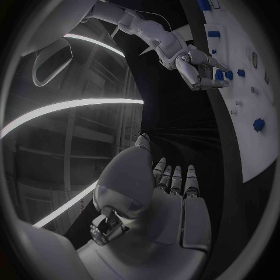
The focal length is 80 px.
(1) Tell which is farther away: the surface at (175,134) or the surface at (84,177). Answer in a sentence.
Solution: The surface at (84,177) is the more distant one.
(2) Tell which is farther away: the surface at (149,132) or the surface at (104,118). Answer in a sentence.
Solution: The surface at (104,118) is the more distant one.
(3) Tell which is farther away: the surface at (142,58) or the surface at (134,134). Answer in a sentence.
Solution: The surface at (134,134) is the more distant one.
(4) Quick check: how far is the surface at (104,118) from the surface at (142,58)? Tell me briefly.
Solution: About 1.76 m, straight-line.
(5) What's the distance to the surface at (131,56) from the camera position? Tell me briefly.
Solution: 1.14 m or so.
(6) For the log: distance between the surface at (84,177) and the surface at (175,134)? Tell me briefly.
Solution: Straight line: 2.38 m.
(7) Could you tell me how far apart the surface at (131,56) and the surface at (149,132) really are? Answer in a sentence.
Solution: My estimate is 1.16 m.
